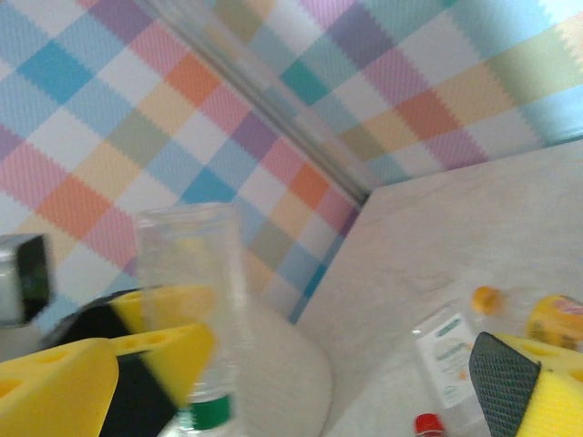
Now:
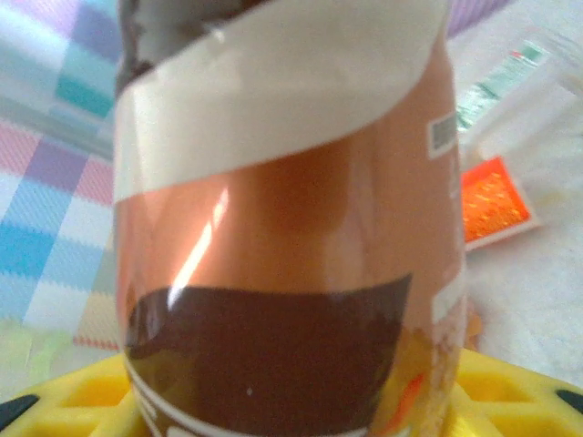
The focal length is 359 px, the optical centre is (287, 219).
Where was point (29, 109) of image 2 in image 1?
[253, 84]
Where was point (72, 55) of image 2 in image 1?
[318, 44]
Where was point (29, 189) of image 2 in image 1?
[230, 148]
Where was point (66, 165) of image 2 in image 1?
[262, 137]
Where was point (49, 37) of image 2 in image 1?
[308, 26]
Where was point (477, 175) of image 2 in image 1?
out of view
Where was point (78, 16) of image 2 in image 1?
[345, 12]
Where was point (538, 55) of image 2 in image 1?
out of view
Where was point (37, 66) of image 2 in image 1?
[283, 49]
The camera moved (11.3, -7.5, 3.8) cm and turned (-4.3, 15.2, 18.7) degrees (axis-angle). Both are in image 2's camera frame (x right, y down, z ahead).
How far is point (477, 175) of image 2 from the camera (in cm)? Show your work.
In image 1: out of view, so can't triangulate
Depth by eye ~ 25.6 cm
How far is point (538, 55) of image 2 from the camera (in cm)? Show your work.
In image 1: out of view, so can't triangulate
Depth by eye ~ 25.1 cm
